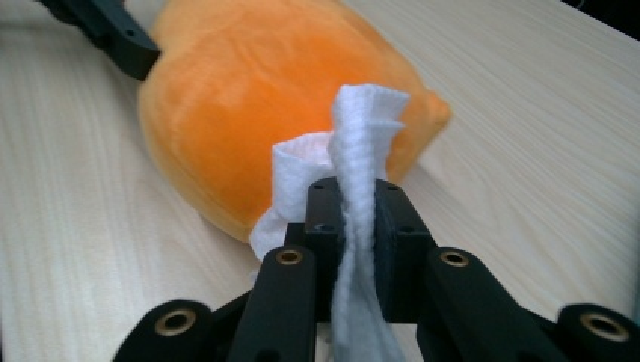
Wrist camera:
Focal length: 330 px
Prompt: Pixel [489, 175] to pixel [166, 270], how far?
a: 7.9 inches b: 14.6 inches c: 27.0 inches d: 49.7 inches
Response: a

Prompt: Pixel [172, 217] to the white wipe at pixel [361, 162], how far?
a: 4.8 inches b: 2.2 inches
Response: a

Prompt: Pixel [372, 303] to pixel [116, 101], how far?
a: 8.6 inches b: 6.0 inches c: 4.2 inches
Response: a

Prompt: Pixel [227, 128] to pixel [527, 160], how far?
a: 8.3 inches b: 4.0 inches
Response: a

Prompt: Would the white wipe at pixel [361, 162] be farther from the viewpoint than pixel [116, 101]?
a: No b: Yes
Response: a

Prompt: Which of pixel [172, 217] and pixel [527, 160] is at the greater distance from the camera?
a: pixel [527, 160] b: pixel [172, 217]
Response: a

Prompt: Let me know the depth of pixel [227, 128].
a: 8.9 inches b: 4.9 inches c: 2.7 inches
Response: b

